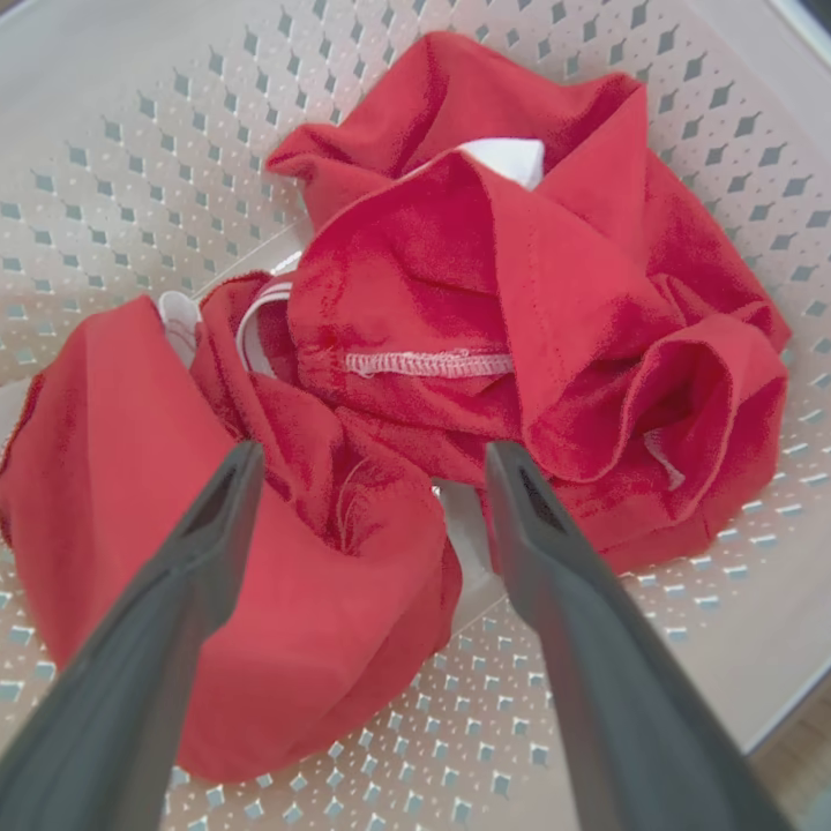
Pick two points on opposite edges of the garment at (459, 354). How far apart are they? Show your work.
Physical span ≈ 25.6 cm
Edge pixels: (32, 613), (702, 208)
Span in pixels = √((702 - 32)² + (613 - 208)²) = 783 px
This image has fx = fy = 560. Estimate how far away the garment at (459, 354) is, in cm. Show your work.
Depth = focal length × physical span / span in pixels = 560 × 25.6 / 783 = 18.3 cm
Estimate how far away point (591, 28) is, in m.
0.192
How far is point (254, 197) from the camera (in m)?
0.236
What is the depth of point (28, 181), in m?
0.166
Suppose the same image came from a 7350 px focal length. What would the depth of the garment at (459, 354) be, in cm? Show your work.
Depth = focal length × physical span / span in pixels = 7350 × 25.6 / 783 = 240.3 cm
